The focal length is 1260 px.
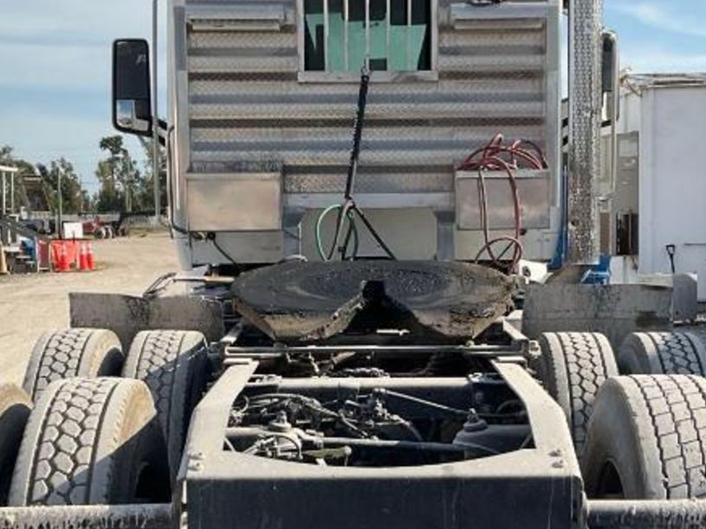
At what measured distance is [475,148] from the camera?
22.3 feet

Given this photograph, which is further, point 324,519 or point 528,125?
point 528,125

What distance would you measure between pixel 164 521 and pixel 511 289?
110 inches

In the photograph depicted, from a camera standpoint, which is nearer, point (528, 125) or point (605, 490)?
point (605, 490)

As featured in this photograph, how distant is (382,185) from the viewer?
684cm

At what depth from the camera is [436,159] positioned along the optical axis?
268 inches

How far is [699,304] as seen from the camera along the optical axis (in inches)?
789

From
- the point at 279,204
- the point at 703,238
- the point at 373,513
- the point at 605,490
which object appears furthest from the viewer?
the point at 703,238

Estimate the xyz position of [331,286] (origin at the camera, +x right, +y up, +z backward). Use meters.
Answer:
(-0.09, -0.10, -5.56)

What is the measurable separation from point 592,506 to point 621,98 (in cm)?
1820

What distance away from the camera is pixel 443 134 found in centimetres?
683

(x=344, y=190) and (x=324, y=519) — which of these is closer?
(x=324, y=519)

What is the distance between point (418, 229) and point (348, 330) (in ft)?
4.86

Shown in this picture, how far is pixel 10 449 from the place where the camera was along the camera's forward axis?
411 cm

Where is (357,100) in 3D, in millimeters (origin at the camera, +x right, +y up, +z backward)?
(28, 869, -6799)

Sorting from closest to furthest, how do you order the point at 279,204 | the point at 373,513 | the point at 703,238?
the point at 373,513 → the point at 279,204 → the point at 703,238

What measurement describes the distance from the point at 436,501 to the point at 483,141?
4016 millimetres

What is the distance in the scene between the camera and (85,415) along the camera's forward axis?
12.7 ft

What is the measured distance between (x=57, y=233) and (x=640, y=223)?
34374 millimetres

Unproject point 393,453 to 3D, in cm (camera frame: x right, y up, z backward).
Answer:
(13, -58, -381)

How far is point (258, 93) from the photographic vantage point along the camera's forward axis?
6828 millimetres

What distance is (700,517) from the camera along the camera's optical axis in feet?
10.2

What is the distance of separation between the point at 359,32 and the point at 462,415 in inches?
122
